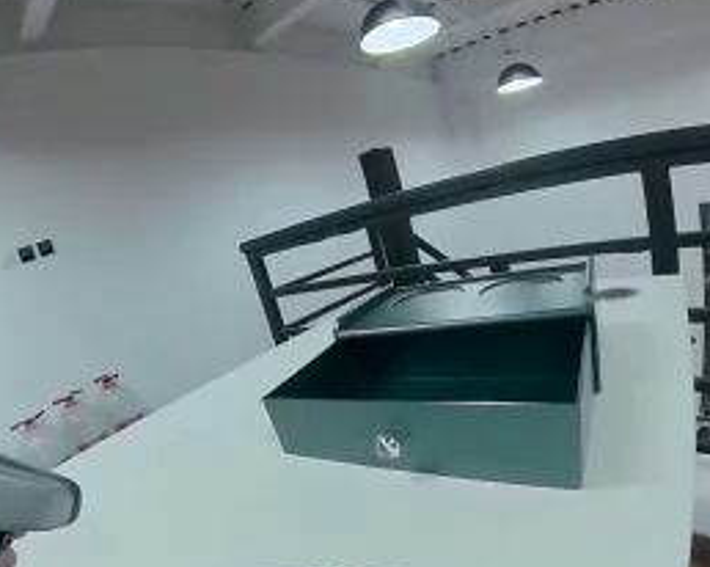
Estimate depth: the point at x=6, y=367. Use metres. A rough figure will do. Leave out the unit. 1.93
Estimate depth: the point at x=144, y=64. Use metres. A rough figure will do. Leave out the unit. 2.90
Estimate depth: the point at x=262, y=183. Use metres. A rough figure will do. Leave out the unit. 3.58
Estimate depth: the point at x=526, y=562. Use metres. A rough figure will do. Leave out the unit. 0.17
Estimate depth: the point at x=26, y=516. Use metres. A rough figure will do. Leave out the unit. 0.15
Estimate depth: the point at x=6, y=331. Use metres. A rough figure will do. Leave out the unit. 1.97
